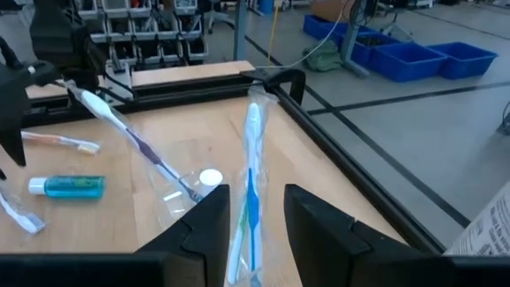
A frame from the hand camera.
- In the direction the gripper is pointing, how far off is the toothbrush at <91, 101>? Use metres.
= 0.189
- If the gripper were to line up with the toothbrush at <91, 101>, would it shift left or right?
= left
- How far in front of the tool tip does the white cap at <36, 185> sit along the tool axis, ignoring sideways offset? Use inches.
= 8.9
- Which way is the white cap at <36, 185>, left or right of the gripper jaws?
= left
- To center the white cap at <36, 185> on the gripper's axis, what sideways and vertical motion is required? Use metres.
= 0.259 to the left; 0.119 down
